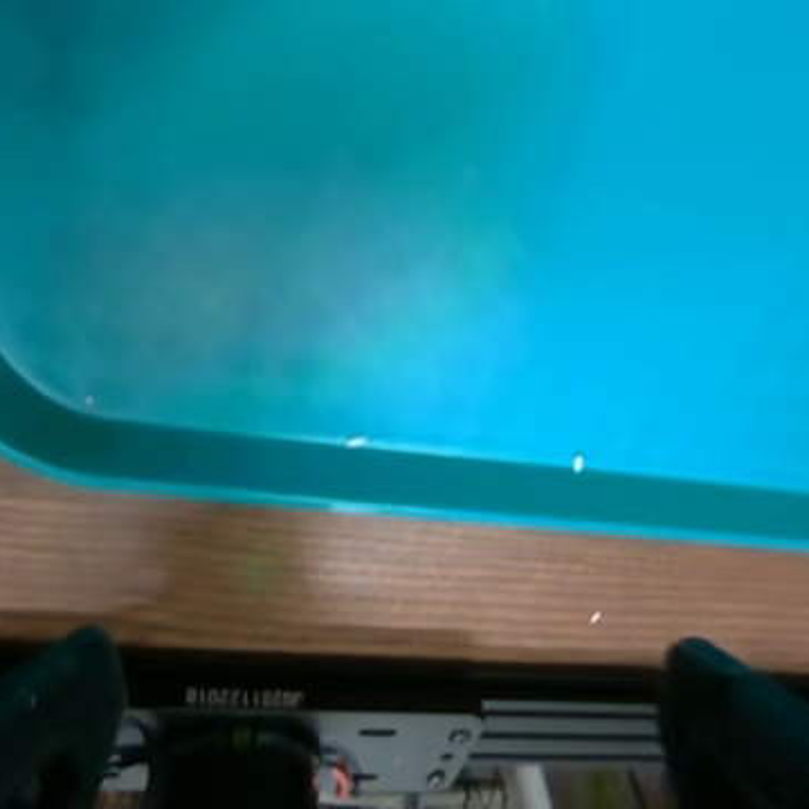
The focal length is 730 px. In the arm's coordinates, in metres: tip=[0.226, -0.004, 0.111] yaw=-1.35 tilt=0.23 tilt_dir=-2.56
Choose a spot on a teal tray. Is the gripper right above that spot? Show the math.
Teal tray: pixel (632, 268)
Spot straight below the gripper: (353, 251)
Gap right in the picture: about 0.076 m
Gap up in the picture: about -0.008 m
Picture right, in the arm's axes = (cos(yaw), sin(yaw)) = (cos(-1.35), sin(-1.35)) = (0.219, -0.976)
Picture up, in the arm's axes = (-sin(yaw), cos(yaw)) = (0.976, 0.219)
Move = gap right * picture right + gap up * picture up = 0.076 * (0.219, -0.976) + (-0.008) * (0.976, 0.219) = (0.009, -0.076) m
New position = tip + move = (0.226, -0.004) + (0.009, -0.076) = (0.235, -0.080) m
Length of the move = sqrt(0.009^2 + (-0.076)^2) = 0.077 m
Lined up (within 0.02 m)? 0.077 >= 0.02, so no
